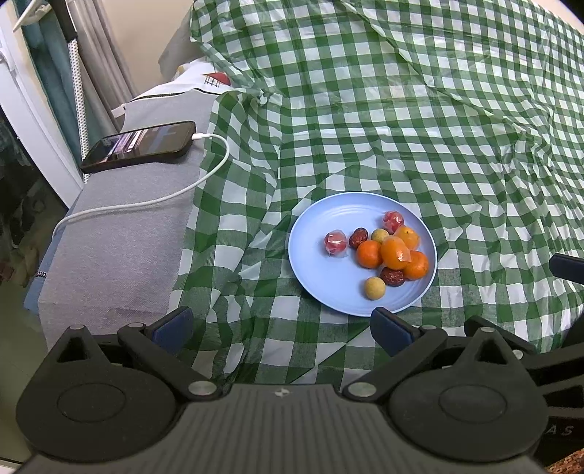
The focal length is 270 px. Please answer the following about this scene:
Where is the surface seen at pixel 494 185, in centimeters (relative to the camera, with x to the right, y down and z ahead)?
(41.6, -11.3, 40.8)

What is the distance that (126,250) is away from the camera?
0.226m

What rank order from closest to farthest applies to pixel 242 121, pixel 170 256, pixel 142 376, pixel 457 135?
1. pixel 142 376
2. pixel 170 256
3. pixel 242 121
4. pixel 457 135

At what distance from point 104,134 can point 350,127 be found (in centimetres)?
73.1

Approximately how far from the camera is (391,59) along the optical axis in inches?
19.80

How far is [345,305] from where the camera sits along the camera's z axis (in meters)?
0.317

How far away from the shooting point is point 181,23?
0.503 m

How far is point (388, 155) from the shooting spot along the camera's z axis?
488 mm

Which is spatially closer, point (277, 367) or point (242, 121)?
point (277, 367)

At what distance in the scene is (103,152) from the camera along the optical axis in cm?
29.8

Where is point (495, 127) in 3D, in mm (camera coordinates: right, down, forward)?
(494, -271, 447)

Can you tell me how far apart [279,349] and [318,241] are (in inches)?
6.29

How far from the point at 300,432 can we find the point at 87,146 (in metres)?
0.755

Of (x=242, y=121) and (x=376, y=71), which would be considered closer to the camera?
(x=242, y=121)

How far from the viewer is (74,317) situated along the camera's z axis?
0.571ft

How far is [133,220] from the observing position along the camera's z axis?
244mm

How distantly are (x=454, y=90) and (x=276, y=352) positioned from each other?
2.347 feet

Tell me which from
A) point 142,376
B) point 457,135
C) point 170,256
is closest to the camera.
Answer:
point 142,376

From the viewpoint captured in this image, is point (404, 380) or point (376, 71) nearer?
point (404, 380)

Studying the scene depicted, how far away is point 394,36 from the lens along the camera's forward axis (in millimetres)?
472

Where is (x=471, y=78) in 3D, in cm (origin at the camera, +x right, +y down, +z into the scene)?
(50.0, -43.9, 49.0)

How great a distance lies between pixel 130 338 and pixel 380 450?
0.082 m

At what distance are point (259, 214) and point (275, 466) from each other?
1.058 feet
